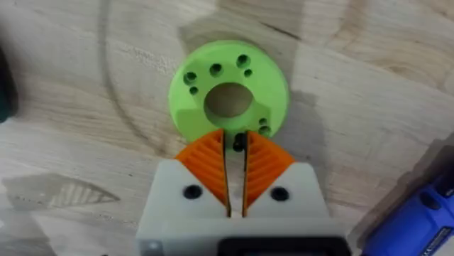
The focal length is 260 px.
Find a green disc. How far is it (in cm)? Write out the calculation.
Location: (228, 61)
Edges: (170, 110), (284, 76)
Size in pixels = √((284 - 170)² + (110 - 76)²) = 119 px
True size ≈ 8.5 cm
Distance from the camera = focal length × true size / size in pixels = 260 × 8.5 / 119 = 18.6 cm
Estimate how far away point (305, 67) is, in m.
0.198
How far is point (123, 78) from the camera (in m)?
0.198
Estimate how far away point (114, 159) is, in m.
0.234
